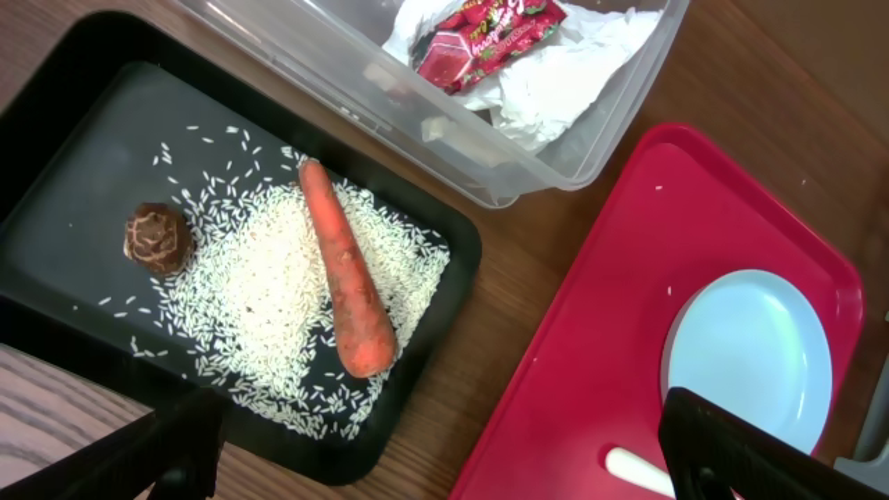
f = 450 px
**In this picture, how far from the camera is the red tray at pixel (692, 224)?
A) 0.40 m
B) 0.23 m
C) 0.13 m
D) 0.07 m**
A

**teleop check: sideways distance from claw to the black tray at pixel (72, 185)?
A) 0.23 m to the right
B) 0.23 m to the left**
B

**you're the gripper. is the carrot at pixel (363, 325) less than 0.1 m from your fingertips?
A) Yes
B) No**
B

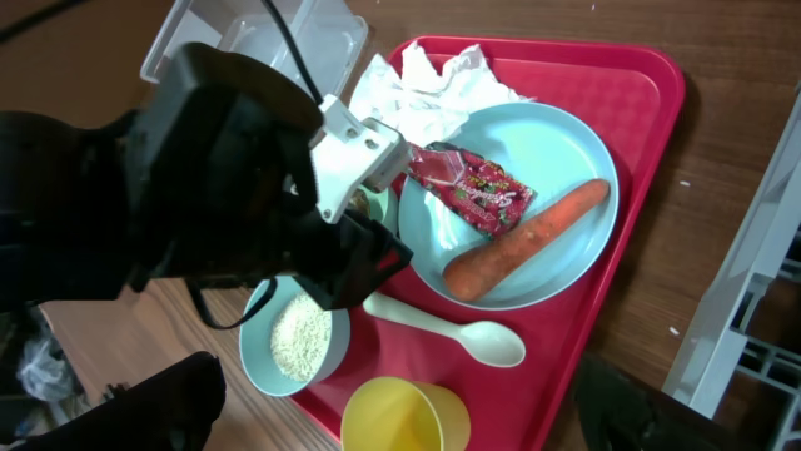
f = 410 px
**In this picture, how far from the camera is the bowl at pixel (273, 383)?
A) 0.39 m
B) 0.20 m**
A

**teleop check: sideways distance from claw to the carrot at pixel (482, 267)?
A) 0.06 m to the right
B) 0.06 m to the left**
A

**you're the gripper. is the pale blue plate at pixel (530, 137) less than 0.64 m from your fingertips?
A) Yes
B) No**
A

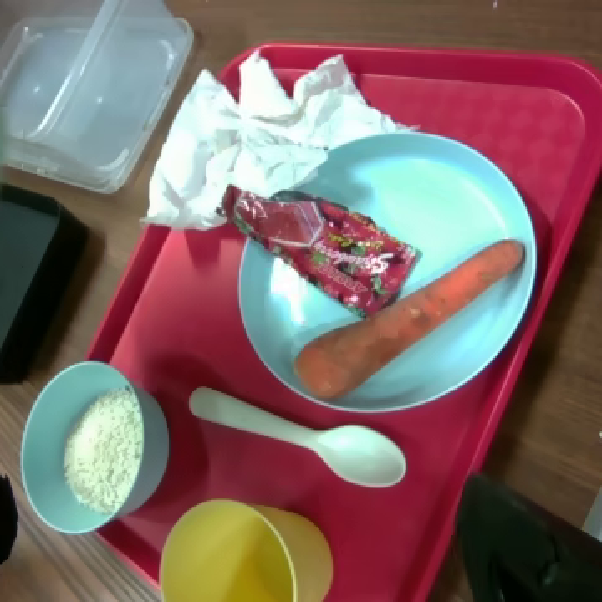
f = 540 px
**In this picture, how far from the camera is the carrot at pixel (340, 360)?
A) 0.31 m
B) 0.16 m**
A

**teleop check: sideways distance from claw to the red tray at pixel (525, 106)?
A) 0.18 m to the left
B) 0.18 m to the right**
B

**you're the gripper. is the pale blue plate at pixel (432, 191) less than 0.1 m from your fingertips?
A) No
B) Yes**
A

